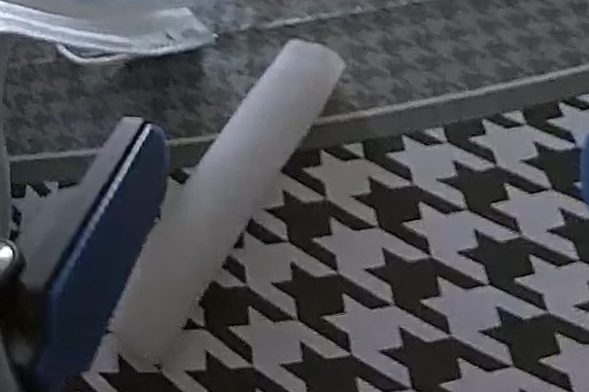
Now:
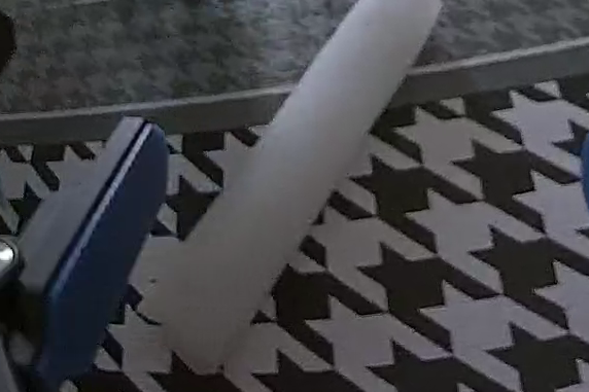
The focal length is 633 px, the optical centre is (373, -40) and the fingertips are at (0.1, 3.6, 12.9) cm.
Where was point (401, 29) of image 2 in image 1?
[309, 86]
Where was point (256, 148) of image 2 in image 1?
[187, 185]
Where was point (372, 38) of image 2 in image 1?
[284, 94]
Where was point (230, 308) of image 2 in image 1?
[166, 316]
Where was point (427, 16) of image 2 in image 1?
[332, 75]
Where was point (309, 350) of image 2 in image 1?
[232, 350]
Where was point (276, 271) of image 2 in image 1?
[204, 285]
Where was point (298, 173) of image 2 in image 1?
[222, 205]
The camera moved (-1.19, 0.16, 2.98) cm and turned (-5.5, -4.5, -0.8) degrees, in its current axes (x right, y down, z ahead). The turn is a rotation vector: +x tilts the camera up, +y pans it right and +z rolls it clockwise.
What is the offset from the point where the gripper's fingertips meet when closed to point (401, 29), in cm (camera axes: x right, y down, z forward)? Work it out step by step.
Same point in image 1: (309, 86)
Lens distortion: small
Corrected for the turn = (309, 86) rotated by (5.5, 4.5, 0.8) degrees = (358, 23)
Disparity in x = 358 - 401 = -43 px
Pixels from centre = 358 - 373 = -15 px
Depth = (focal length * move right - pixels from centre * move ahead) / disparity = (633 * (-1.19) - (-15) * 2.98) / (-43) = (-753.27 - (-44.7)) / (-43) = -708.57 / (-43) = 16.5 cm
Right of the camera = (x - centre x) * depth / focal length = (401 - 373) * 16.5 / 633 = 0.7 cm
Down from the camera = (y - centre y) * depth / focal length = (29 - (-40)) * 16.5 / 633 = 1.8 cm
Offset = (right, down, depth) - fingertips = (0.7, 1.8, 16.5) - (0.1, 3.6, 12.9) = (0.6, -1.8, 3.6) cm
If I closed now, would that point be between the fingertips? no
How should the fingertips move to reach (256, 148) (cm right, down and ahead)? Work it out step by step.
Same point in image 1: (187, 185)
Lens distortion: too large to triangulate
Depth by eye ≈ 14.3 cm
Right of the camera ≈ -2.7 cm
Down from the camera ≈ 4.4 cm
Offset = (right, down, depth) - fingertips = (-2.7, 4.4, 14.3) - (0.1, 3.6, 12.9) = (-2.8, 0.8, 1.4) cm
If I closed now, would that point be between the fingertips? maybe
